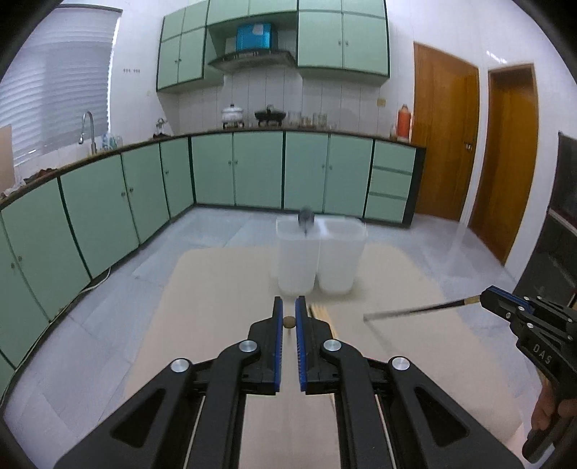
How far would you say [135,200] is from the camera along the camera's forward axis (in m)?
1.28

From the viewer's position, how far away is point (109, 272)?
1.15 meters

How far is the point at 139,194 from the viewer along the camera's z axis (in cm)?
131.6

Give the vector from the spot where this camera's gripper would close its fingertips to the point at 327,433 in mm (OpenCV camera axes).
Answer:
(46, 183, 53)

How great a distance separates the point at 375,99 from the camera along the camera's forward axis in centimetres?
176.1

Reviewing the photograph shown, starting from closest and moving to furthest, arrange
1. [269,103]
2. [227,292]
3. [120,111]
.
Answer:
1. [227,292]
2. [120,111]
3. [269,103]

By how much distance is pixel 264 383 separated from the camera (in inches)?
2.48

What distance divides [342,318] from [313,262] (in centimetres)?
10.7

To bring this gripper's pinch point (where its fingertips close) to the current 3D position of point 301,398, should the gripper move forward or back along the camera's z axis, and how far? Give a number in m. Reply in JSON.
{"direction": "forward", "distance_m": 0.097}

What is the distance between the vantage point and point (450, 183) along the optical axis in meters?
1.99

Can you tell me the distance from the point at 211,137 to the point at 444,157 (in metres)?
2.44

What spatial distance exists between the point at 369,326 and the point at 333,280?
10.5cm

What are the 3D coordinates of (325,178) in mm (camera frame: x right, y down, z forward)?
(307, -562, 1791)

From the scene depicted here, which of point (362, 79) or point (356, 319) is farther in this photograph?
point (362, 79)

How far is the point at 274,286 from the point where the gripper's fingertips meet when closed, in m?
0.29

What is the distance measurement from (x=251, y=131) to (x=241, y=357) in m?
1.94

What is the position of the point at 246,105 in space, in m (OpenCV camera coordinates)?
(-0.458, -1.532, 2.043)

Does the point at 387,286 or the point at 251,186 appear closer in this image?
the point at 387,286

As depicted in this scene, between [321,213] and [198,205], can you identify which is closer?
[321,213]

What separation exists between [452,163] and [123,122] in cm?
345.4

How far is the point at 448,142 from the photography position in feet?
5.80

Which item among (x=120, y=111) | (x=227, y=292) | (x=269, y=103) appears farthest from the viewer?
(x=269, y=103)

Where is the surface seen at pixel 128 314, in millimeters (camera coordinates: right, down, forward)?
(-845, 361, 901)

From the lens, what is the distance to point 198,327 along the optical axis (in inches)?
12.54

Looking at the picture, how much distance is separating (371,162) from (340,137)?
0.32 metres

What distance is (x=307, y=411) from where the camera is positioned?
211 mm

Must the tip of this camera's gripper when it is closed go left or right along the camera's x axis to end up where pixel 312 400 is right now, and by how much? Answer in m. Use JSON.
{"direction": "right", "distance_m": 0.030}
